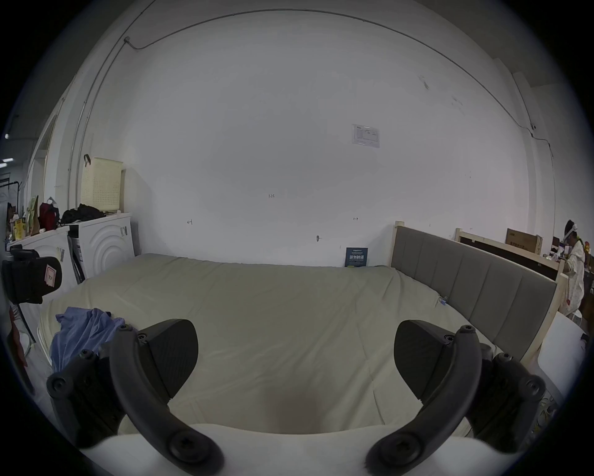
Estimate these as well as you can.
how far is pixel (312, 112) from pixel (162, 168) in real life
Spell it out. one hundred thirty-one centimetres
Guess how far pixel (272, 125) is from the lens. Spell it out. one hundred ten centimetres
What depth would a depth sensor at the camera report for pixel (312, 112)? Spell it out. one hundred eight centimetres
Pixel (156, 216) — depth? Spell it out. one hundred twenty-one centimetres
